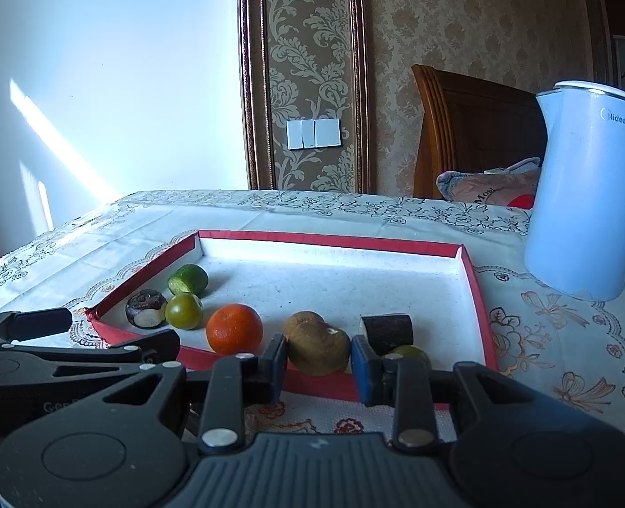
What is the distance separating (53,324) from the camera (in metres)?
0.18

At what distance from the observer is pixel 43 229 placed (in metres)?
0.84

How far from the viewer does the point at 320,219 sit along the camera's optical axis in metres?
0.52

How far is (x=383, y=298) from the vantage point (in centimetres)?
30.8

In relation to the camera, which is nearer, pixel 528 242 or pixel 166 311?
pixel 166 311

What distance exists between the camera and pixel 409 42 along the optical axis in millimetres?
1055

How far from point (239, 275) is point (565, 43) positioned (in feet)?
8.16

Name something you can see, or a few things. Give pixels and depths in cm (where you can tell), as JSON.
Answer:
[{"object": "small green fruit", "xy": [411, 353]}, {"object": "dark cut chunk", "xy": [386, 330], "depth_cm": 21.9}, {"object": "light blue kettle", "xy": [593, 191], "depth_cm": 25.2}, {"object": "brown fruit", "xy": [321, 345], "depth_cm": 13.6}]

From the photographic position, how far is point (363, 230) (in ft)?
1.54

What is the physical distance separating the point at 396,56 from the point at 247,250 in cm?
105.9

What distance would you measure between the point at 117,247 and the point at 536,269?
1.936 feet

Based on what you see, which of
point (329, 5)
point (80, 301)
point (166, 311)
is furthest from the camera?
point (329, 5)

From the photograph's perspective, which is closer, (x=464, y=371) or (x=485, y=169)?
(x=464, y=371)

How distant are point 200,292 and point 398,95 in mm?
1099

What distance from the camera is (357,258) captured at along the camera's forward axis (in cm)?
36.1

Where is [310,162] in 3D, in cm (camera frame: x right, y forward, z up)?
(-0.6, 103.5, 29.1)

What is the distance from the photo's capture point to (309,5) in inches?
32.89

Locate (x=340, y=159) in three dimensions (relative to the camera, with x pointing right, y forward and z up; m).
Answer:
(0.091, 1.072, 0.312)
